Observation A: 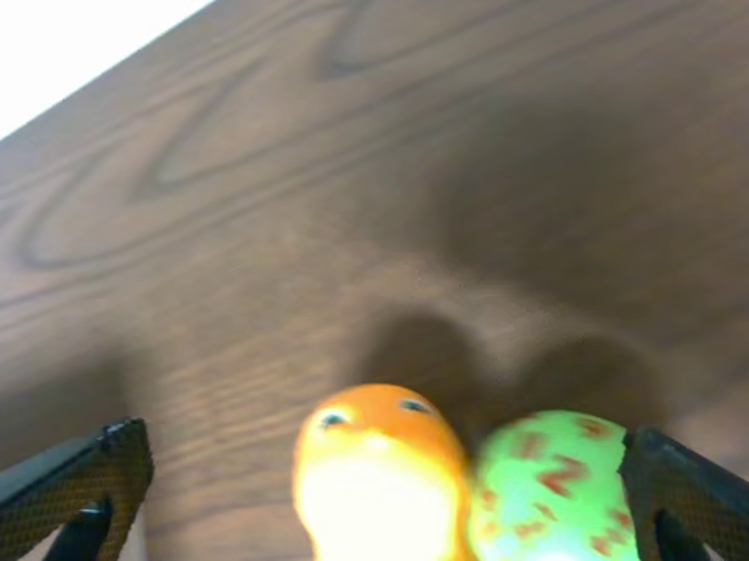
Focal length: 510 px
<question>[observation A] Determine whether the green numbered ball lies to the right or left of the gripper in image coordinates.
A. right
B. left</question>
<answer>A</answer>
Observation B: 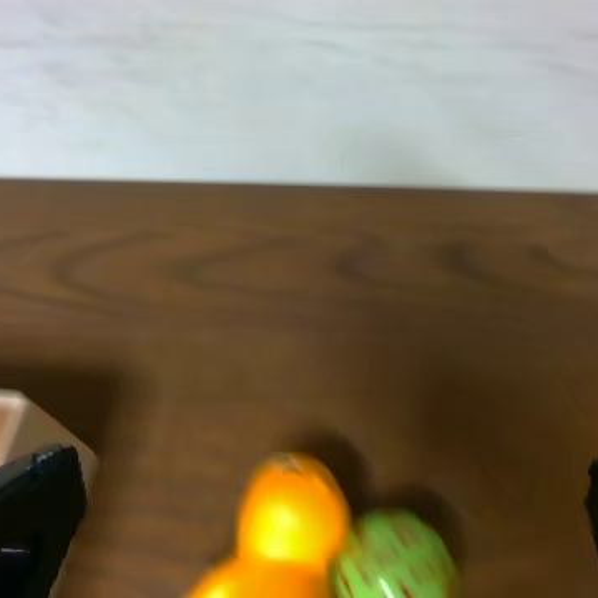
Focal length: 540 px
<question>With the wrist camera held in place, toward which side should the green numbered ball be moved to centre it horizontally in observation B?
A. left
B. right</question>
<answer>A</answer>
